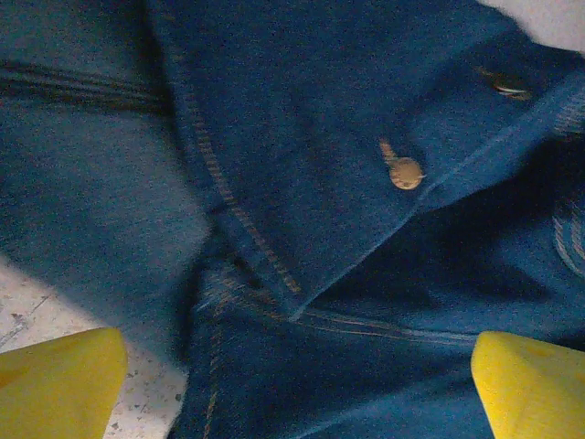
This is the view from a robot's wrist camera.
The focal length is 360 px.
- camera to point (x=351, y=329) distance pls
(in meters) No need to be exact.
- 0.18m
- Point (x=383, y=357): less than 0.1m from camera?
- Nope
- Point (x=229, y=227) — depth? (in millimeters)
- 154mm
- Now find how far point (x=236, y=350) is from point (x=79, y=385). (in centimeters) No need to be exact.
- 9cm
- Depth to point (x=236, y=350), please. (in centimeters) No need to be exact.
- 16cm
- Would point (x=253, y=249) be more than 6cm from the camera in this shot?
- Yep
